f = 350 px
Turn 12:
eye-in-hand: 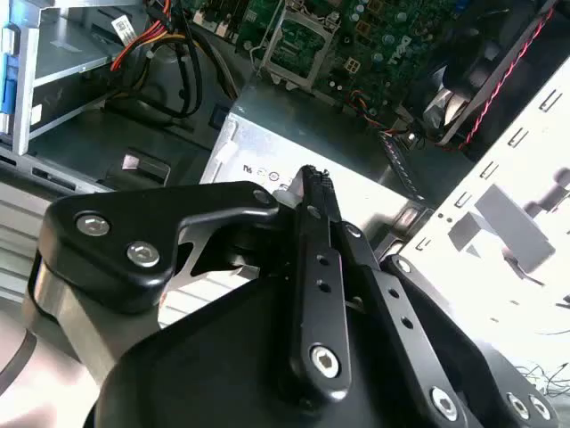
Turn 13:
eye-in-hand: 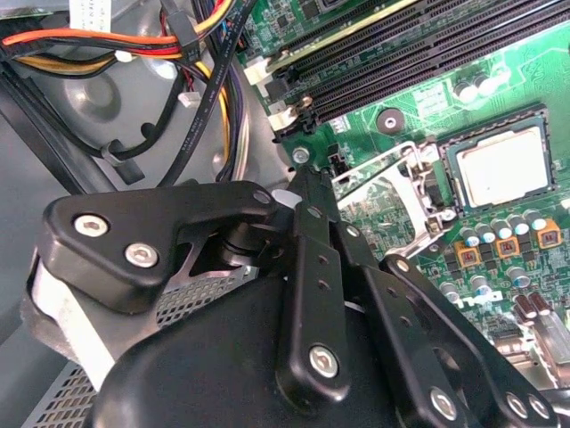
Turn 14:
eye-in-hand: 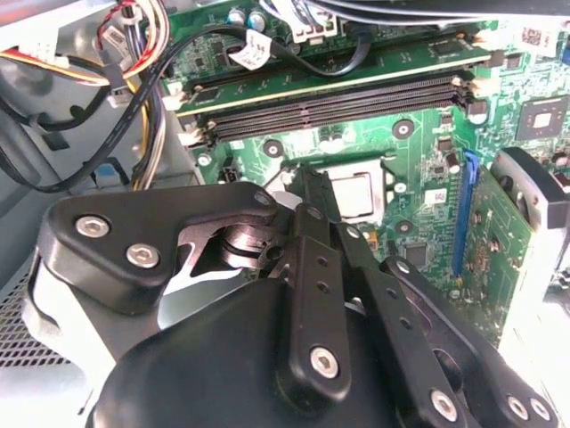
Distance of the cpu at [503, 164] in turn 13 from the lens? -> 15.3 cm.
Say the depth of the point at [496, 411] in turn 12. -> Depth: 7.5 cm.
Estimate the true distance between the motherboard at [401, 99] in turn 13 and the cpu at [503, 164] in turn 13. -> Around 5.3 cm.
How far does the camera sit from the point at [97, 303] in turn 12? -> It's about 7.2 cm away.
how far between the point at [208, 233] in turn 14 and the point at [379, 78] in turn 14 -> Approximately 9.8 cm.
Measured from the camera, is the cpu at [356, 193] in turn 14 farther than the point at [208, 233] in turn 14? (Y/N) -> Y
